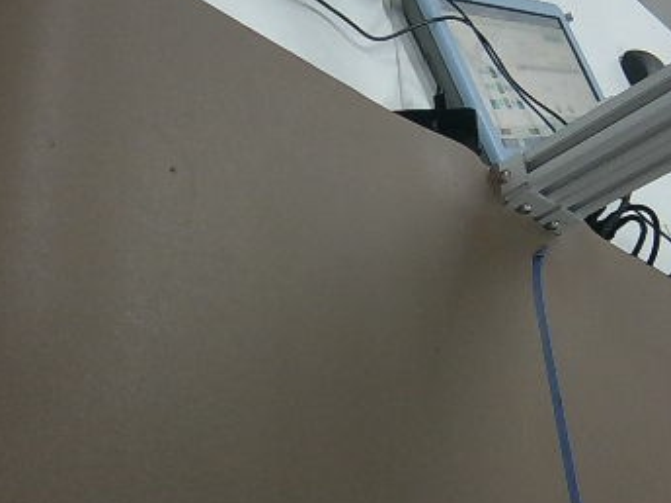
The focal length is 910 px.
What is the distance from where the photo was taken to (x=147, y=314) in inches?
14.38

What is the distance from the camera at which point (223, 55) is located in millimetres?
469

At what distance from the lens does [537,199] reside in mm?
593

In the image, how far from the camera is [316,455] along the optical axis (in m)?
0.40

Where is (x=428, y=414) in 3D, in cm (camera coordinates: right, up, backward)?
(4.7, -8.2, -45.9)

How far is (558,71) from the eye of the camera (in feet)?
3.21

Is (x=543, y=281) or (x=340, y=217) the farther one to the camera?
(x=543, y=281)

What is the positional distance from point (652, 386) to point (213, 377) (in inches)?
15.39

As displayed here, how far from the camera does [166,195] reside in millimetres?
400

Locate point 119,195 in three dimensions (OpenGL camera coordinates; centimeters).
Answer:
(-9.0, 2.3, -38.2)

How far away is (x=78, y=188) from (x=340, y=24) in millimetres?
442

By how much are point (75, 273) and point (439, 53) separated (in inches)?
21.20

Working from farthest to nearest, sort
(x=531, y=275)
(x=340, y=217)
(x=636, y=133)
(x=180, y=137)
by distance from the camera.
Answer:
(x=531, y=275) → (x=636, y=133) → (x=340, y=217) → (x=180, y=137)

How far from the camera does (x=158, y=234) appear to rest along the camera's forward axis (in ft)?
1.27

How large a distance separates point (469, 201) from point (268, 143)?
16.6cm

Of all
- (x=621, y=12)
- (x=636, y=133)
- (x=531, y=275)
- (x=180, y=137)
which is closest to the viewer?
(x=180, y=137)

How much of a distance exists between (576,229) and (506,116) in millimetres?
207

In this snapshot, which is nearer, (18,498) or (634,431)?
(18,498)

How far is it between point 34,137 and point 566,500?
1.132 ft

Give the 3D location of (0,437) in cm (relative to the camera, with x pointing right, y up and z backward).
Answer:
(-11.0, -6.1, -30.3)

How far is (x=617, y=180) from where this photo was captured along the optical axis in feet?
1.89

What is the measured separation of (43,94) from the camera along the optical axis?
1.236 feet

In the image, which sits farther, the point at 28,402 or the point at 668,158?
the point at 668,158
